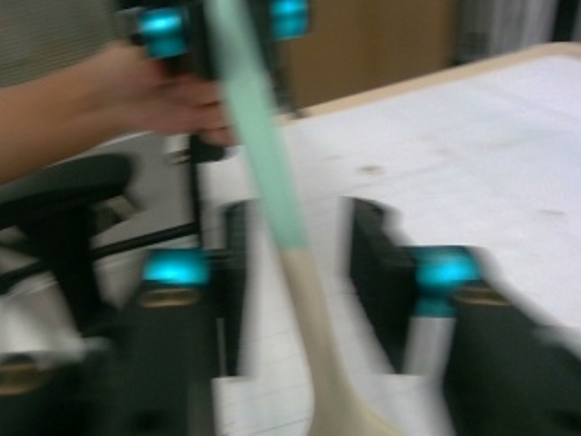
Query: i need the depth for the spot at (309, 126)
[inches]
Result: 20.5 inches
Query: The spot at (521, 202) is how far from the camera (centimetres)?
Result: 31.8 centimetres
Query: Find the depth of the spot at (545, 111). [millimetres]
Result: 436 millimetres
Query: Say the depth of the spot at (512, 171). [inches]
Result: 14.0 inches
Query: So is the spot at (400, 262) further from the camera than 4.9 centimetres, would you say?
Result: Yes
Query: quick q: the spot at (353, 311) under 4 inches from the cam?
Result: No
